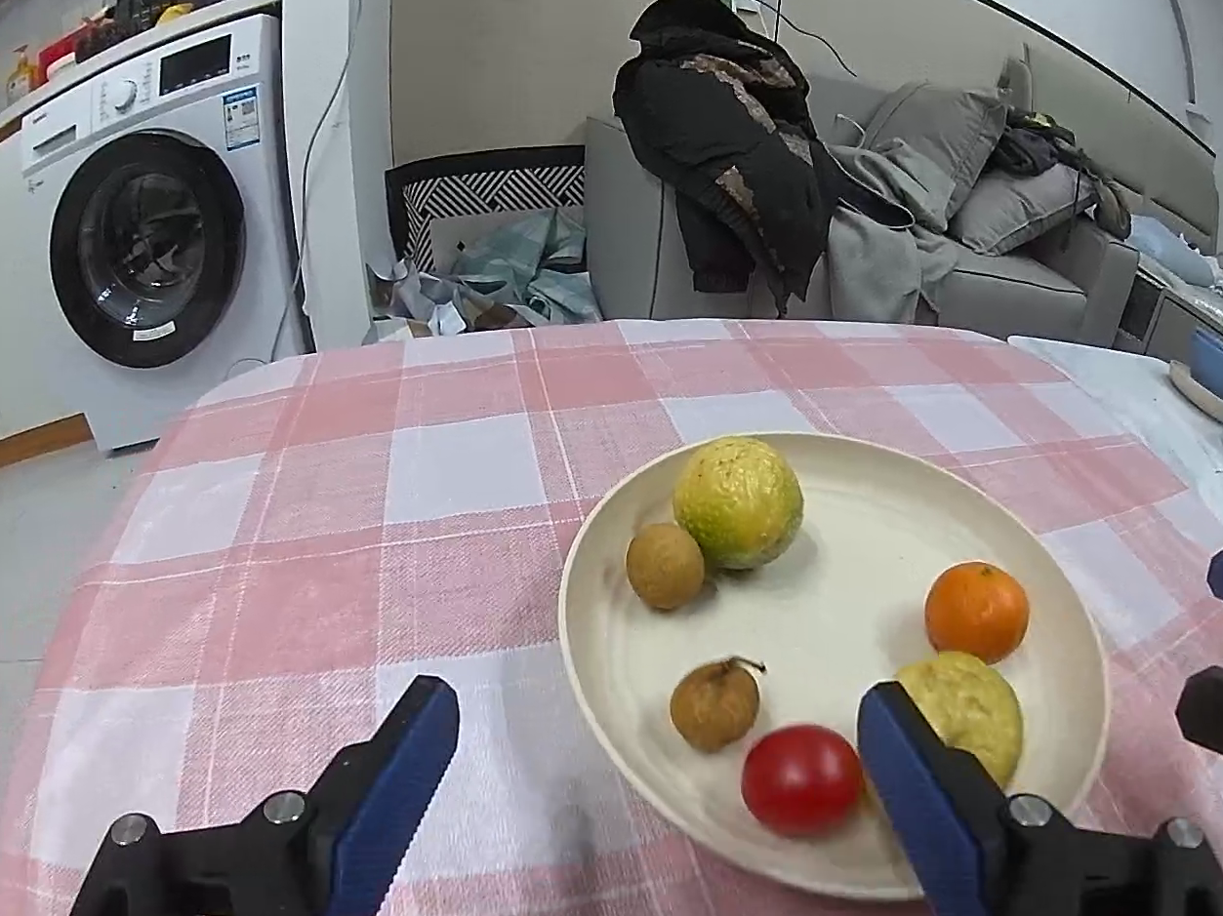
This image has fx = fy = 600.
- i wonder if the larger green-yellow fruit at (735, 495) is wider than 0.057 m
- No
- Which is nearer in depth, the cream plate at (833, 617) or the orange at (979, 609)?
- I'd say the orange.
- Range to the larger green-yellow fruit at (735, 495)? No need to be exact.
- 0.21 m.
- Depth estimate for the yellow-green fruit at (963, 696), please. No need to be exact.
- The camera is 0.14 m from the yellow-green fruit at (963, 696).
